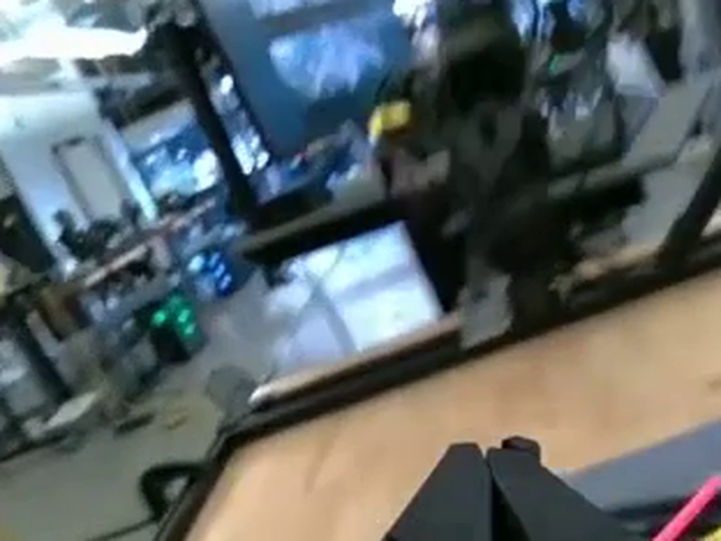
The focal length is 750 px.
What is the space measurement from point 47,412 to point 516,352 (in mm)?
4513

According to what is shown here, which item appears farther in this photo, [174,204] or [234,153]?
[174,204]

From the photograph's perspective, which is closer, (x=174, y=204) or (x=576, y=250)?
(x=576, y=250)

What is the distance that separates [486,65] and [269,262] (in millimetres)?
852

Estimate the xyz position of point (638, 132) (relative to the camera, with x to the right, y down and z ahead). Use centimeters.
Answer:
(42.0, -20.6, 112.2)

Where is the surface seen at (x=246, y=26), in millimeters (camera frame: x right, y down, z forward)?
(-178, -383, 1234)

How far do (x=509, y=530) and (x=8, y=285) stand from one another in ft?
16.073

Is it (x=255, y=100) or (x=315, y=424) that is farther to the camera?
(x=255, y=100)

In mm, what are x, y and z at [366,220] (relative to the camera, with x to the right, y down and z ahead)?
(12, -80, 1261)

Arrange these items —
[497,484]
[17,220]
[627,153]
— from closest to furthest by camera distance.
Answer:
[497,484]
[627,153]
[17,220]

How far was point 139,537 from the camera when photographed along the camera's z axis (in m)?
2.890

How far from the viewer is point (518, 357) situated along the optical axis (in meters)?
0.736

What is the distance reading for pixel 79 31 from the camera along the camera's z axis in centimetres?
488.1

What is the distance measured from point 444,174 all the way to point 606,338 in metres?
0.248

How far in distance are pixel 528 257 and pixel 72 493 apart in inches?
137.15

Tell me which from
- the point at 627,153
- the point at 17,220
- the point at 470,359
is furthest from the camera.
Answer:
the point at 17,220

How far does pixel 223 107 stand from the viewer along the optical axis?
1291 mm

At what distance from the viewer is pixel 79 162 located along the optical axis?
512.4cm

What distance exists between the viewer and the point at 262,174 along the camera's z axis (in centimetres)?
132.0

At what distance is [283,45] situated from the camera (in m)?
1.278

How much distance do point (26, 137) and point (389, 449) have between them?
4920 millimetres

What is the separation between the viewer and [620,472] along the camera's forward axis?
16.35 inches

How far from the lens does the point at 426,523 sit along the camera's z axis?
0.254 feet
